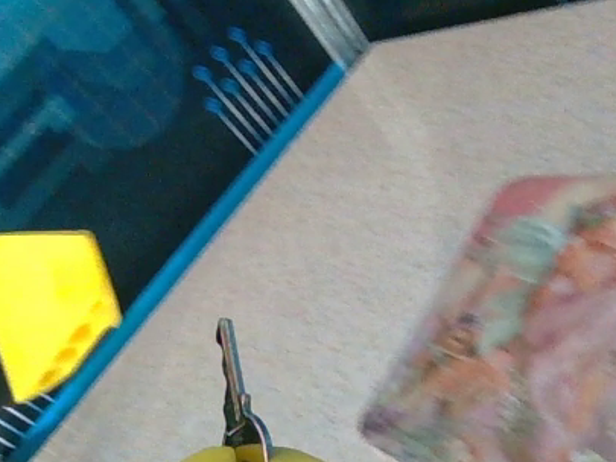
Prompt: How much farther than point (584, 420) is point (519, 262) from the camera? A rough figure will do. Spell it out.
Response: seven centimetres

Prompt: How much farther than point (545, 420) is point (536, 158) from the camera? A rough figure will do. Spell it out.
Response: twenty-four centimetres

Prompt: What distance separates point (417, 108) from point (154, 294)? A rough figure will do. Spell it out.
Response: thirty-nine centimetres

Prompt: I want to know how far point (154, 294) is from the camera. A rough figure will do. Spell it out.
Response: seventy-five centimetres

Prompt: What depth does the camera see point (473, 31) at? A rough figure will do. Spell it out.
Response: seventy centimetres

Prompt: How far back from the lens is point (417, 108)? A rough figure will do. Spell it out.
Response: sixty-five centimetres

